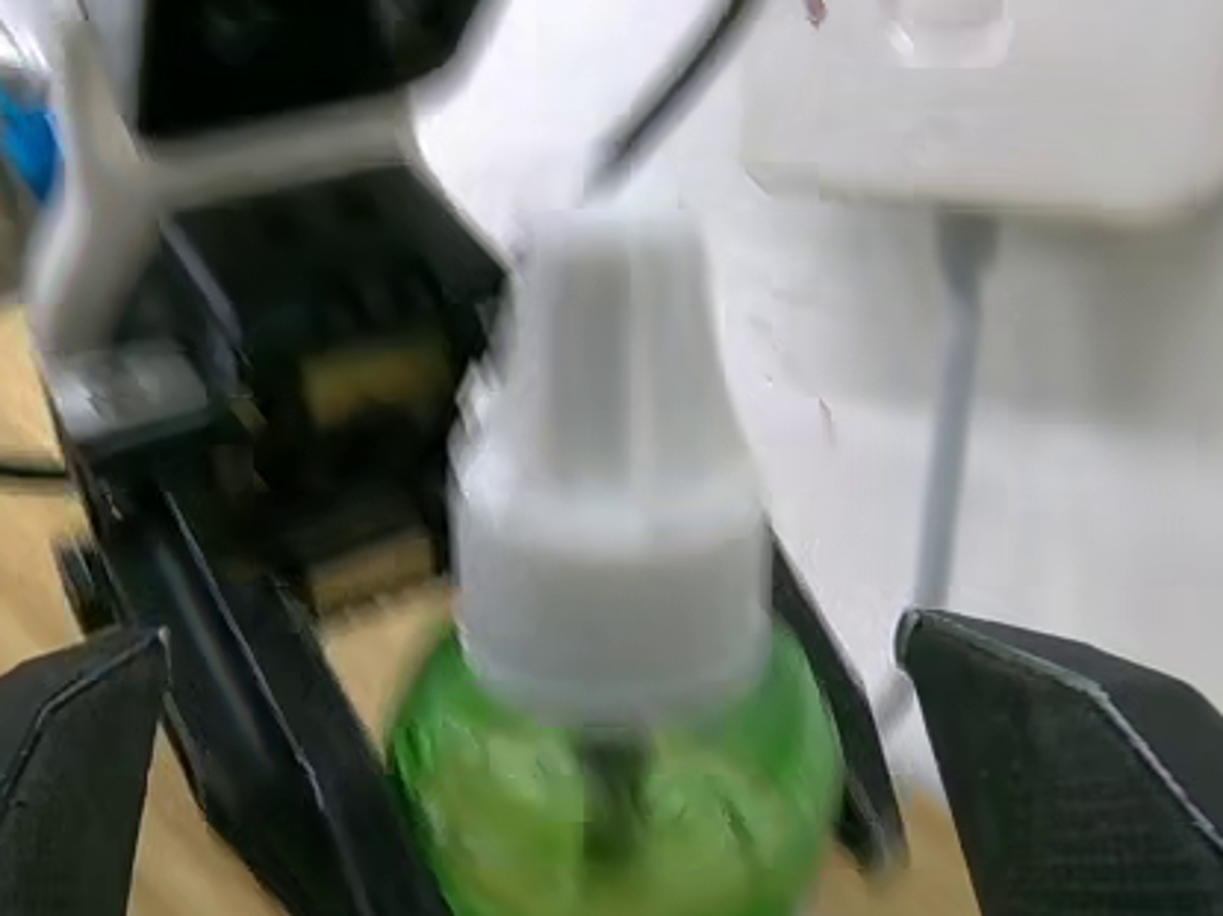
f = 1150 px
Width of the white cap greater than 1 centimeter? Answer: yep
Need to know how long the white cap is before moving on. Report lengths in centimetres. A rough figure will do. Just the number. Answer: 4
